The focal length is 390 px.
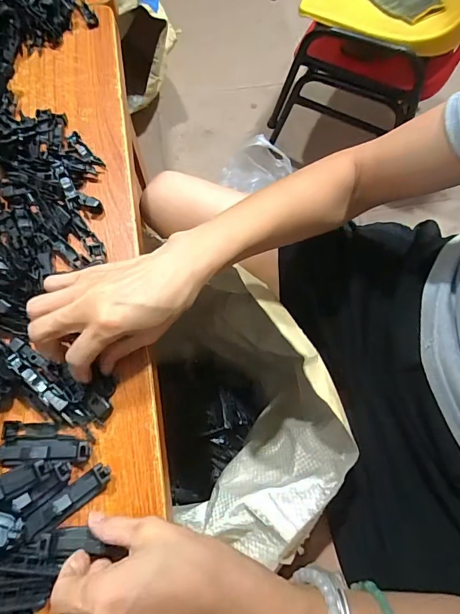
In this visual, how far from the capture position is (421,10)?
0.77m

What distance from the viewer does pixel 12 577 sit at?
27.8cm

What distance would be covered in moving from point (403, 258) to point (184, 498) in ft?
1.78

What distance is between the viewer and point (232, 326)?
595mm

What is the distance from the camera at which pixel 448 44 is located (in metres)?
0.70

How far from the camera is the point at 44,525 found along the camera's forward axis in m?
0.30

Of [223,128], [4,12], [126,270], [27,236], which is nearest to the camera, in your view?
[126,270]

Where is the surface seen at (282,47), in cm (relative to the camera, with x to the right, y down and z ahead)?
(18.5, -91.6, 132.1)

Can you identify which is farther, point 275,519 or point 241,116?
point 241,116

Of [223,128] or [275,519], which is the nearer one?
[275,519]

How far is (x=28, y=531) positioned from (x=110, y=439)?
0.256ft

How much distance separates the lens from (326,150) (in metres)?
1.10

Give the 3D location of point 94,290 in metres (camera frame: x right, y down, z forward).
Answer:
(-0.096, -0.013, 0.281)

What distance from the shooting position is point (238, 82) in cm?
124.1

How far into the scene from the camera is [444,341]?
1.149 feet

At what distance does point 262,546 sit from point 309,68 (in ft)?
2.92

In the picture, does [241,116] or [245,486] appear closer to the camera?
[245,486]

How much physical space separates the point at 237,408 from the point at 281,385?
14.7 centimetres

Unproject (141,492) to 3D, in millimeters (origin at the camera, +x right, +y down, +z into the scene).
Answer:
(-66, 138, 308)

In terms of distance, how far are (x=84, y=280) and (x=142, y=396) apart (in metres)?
0.10

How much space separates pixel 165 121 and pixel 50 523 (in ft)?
3.64

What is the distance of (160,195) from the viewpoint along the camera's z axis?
1.572 ft

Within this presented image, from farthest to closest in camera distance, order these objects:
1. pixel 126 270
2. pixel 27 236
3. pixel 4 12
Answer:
pixel 4 12 > pixel 27 236 > pixel 126 270
